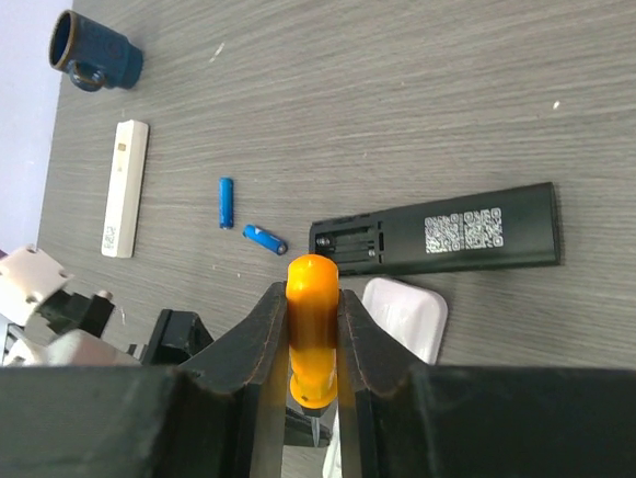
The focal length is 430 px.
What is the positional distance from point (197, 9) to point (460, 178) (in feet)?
1.132

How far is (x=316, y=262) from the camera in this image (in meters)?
0.125

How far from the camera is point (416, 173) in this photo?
25.5 centimetres

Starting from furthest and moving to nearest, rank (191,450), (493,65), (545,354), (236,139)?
(236,139), (493,65), (545,354), (191,450)

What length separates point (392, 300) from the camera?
237mm

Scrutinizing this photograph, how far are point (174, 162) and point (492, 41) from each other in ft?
1.023

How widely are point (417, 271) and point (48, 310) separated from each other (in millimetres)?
218

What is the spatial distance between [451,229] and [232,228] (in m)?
0.198

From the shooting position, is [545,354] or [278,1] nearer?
[545,354]

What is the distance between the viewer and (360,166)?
0.282 meters

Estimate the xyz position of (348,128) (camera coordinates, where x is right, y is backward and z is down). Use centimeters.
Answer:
(2.1, -29.2, -7.5)

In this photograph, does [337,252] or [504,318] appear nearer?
[504,318]

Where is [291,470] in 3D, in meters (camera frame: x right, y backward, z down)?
(-0.018, -0.293, 0.160)

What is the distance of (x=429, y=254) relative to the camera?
228 millimetres

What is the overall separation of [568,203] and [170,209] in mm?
350

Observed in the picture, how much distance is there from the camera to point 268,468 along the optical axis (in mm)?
74

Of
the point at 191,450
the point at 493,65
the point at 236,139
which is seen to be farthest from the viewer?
the point at 236,139

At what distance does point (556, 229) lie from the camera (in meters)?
0.193

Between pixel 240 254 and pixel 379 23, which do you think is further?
pixel 240 254

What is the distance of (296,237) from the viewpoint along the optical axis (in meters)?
0.313

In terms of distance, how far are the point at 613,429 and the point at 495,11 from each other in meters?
0.257

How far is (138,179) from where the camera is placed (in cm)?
46.5

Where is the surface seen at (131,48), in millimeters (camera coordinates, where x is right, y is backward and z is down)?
(-213, -491, -218)
